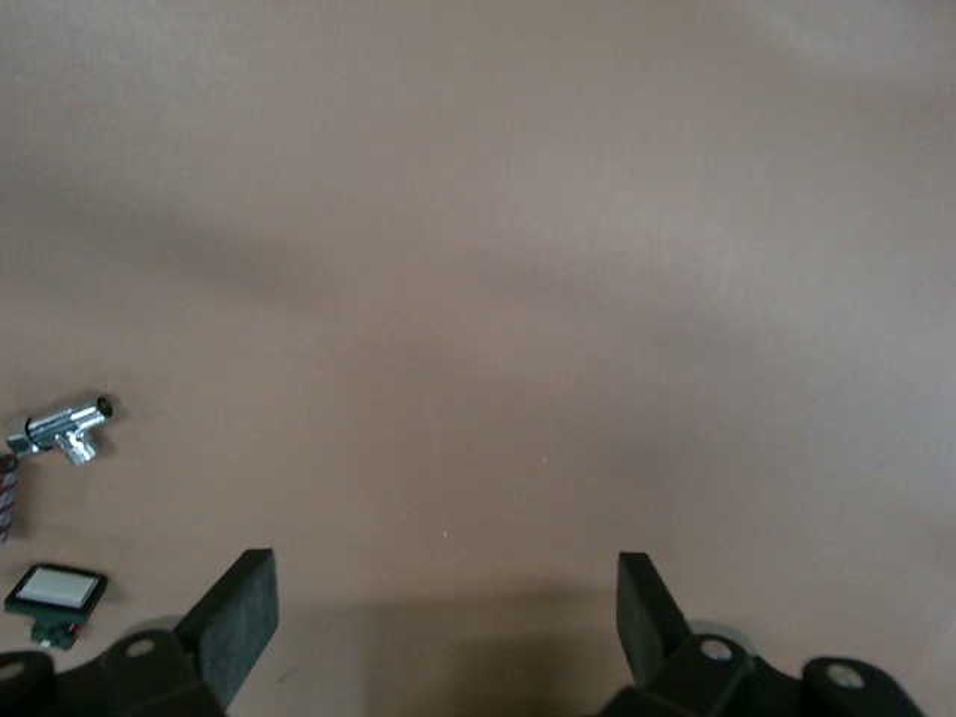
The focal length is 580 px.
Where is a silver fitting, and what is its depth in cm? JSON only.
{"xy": [64, 429], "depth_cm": 36.4}
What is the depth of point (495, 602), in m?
0.476
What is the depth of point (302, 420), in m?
0.403
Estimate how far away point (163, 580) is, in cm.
43.0
